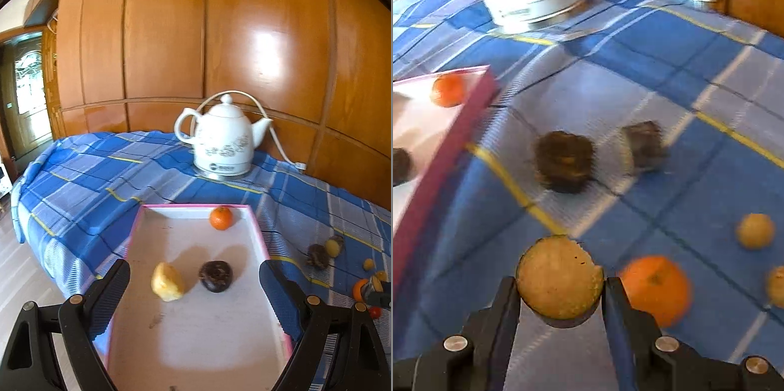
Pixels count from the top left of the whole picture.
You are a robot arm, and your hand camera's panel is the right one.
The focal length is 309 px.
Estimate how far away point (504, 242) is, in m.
0.216
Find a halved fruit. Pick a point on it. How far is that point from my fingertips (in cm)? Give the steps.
Where the fingertips would meet: pixel (563, 287), depth ≈ 12.9 cm
Halved fruit: pixel (560, 281), depth ≈ 10.8 cm
Forward = object depth - fingertip depth = 10.8 - 12.9 = -2.1 cm
Right of the fingertips ≈ -0.1 cm
Down from the fingertips ≈ -0.8 cm
Straight-line distance = √(forward² + right² + down²) = √((-2.1)² + (-0.1)² + (-0.8)²) = 2.2 cm
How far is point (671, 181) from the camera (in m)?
0.217
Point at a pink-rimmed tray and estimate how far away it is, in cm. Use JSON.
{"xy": [467, 114], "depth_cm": 27.5}
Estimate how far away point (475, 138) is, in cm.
27.4
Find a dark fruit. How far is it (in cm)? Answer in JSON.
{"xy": [393, 167], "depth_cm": 25.8}
